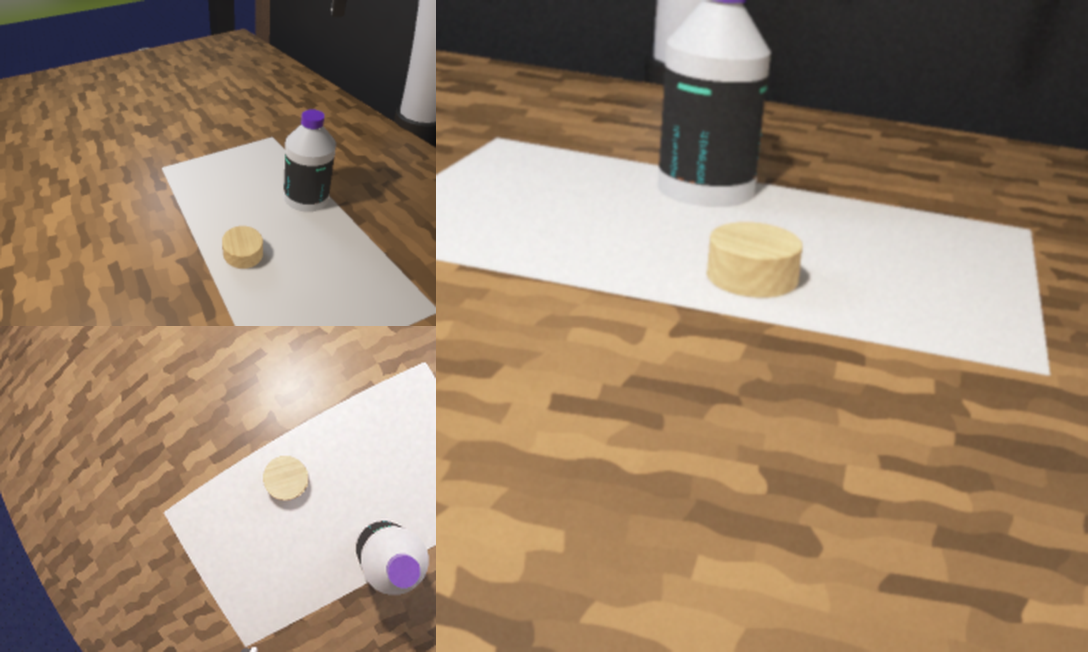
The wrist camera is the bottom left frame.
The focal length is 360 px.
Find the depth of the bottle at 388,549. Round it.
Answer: Its depth is about 0.30m.
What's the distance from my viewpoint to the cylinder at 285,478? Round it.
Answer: Somewhere near 0.43m.
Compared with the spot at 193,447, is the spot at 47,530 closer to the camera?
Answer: No.
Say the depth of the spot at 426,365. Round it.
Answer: Estimated at 0.39m.
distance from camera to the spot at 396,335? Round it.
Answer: Somewhere near 0.41m.
